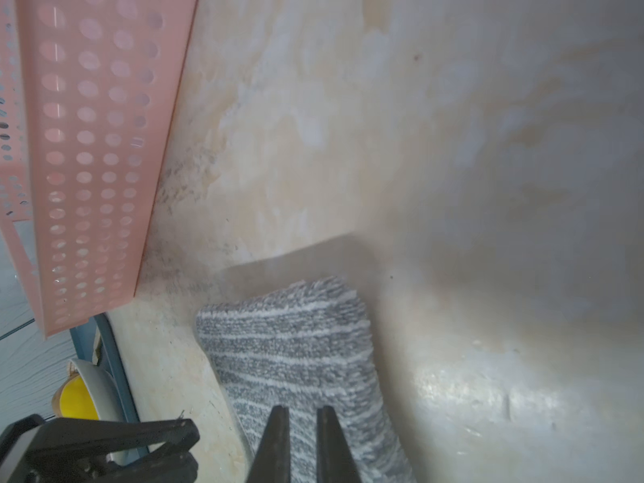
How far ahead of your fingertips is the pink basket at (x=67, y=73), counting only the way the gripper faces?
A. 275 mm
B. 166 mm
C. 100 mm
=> C. 100 mm
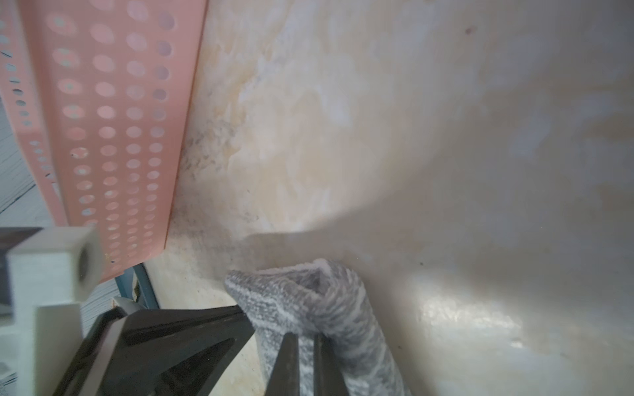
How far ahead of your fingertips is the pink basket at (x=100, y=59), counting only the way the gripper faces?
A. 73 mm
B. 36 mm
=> A. 73 mm
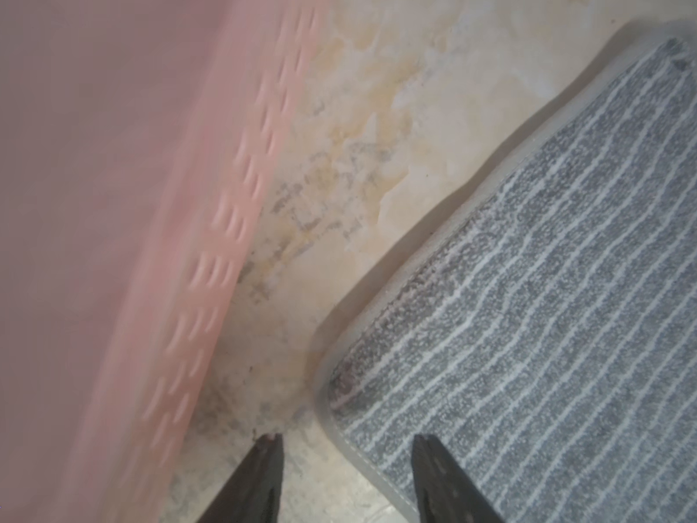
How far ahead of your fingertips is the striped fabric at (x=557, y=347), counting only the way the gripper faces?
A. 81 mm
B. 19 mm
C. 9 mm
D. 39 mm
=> D. 39 mm
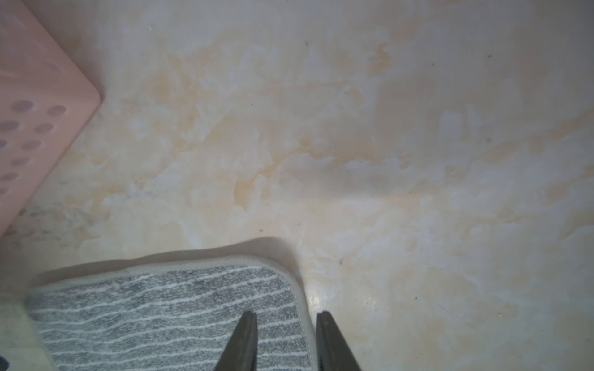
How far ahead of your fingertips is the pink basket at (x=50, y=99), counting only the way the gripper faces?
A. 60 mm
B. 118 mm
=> A. 60 mm
